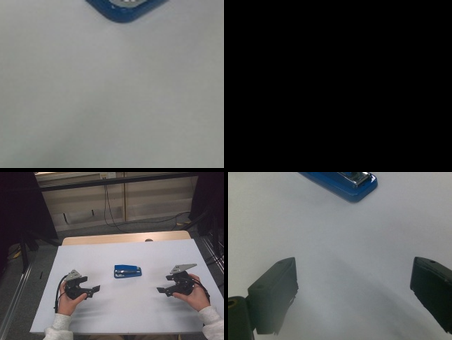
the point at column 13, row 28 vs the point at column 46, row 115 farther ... point at column 13, row 28
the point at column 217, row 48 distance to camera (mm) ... 230
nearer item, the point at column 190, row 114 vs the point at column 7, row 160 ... point at column 7, row 160
